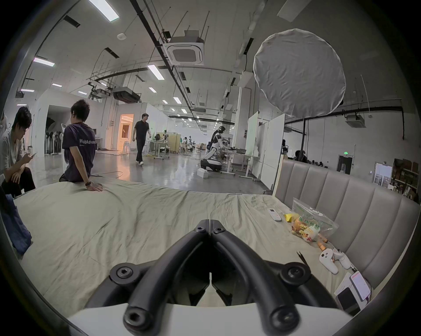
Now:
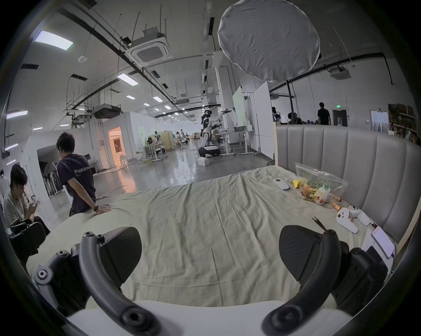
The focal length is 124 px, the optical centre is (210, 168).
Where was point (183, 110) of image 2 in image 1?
[197, 118]
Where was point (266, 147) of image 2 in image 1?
[266, 176]
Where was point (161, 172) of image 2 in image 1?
[158, 170]
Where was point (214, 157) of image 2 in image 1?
[214, 172]
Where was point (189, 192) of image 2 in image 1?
[184, 198]
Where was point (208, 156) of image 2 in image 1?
[208, 170]
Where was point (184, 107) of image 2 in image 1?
[199, 116]
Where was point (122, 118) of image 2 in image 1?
[138, 107]
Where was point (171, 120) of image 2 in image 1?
[183, 124]
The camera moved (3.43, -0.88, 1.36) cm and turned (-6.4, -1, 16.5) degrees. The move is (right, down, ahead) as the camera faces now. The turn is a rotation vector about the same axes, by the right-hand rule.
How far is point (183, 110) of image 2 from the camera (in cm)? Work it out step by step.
Same point in image 1: (197, 118)
Lens distortion: too large to triangulate
Depth ~ 654.9 cm
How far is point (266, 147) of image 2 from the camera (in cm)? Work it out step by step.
Same point in image 1: (266, 176)
Lens distortion: small
Without the rotation = (266, 176) rotated by (6.4, 1, -16.5) degrees = (267, 146)
Parallax in x = 267 - 266 = 1 px, too small to triangulate
Depth ~ 287.7 cm
